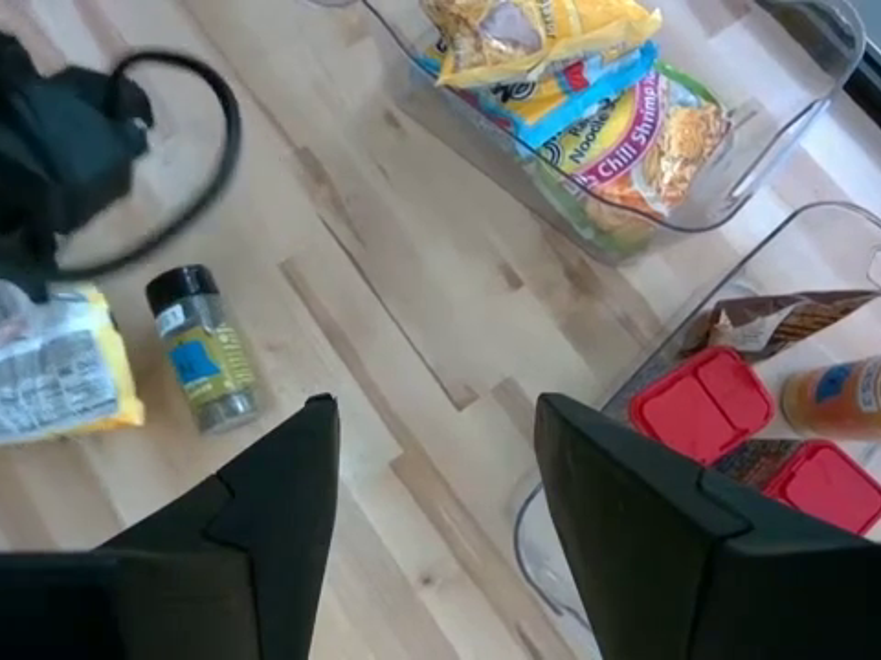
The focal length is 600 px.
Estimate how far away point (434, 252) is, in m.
0.414
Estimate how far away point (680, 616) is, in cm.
6.9
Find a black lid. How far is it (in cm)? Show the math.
Position in the image: (182, 283)
Endpoints: (148, 297), (212, 275)
Apparent size = sqrt((212 - 148)**2 + (297 - 275)**2) = 68 px
Physical size ~ 4.2 cm
Distance = focal length * physical size / apparent size = 600 * 4.2 / 68 = 37.1 cm
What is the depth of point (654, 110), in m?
0.377
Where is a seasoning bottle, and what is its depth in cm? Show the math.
Position in the image: (202, 341)
Endpoints: (171, 269), (237, 425)
Apparent size = sqrt((237 - 171)**2 + (425 - 269)**2) = 169 px
Physical size ~ 10.6 cm
Distance = focal length * physical size / apparent size = 600 * 10.6 / 169 = 37.6 cm
